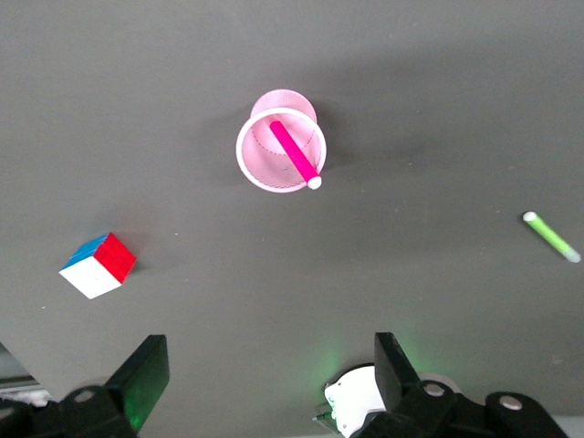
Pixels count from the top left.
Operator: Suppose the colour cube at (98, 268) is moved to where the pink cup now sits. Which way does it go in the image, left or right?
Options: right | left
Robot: right
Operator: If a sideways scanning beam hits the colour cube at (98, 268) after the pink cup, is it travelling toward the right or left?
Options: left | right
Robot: left
